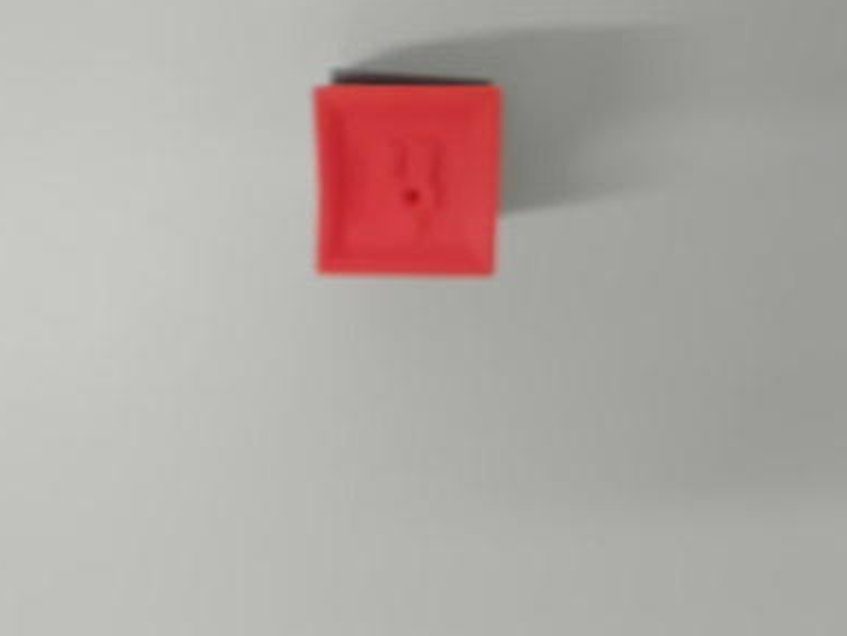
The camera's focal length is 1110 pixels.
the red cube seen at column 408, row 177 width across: 2.1 inches.
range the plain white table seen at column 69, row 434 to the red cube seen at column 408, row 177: 8.1 inches.
